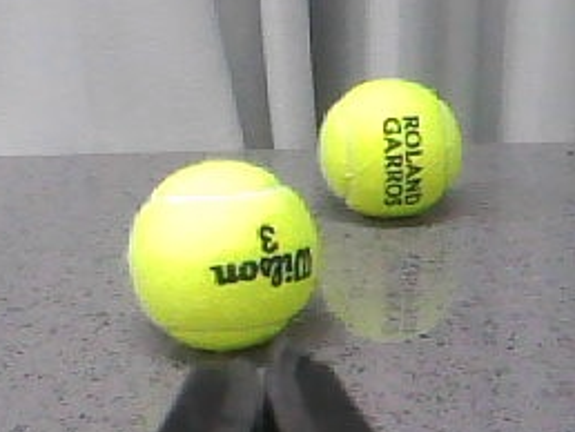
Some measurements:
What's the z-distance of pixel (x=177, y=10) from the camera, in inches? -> 25.4
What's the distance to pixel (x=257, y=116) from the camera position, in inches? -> 27.0
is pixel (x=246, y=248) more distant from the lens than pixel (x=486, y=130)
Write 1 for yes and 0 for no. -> 0
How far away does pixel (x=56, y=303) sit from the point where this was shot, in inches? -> 17.7
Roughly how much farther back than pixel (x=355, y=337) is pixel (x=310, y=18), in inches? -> 10.1
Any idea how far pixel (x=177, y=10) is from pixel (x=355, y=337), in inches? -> 12.0
